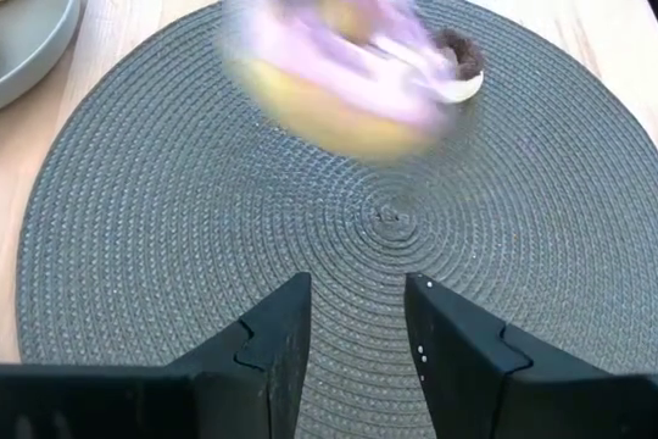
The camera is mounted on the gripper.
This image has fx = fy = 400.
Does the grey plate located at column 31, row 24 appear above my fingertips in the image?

yep

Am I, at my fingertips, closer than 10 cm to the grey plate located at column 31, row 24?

nope

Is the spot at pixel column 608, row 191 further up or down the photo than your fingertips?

up

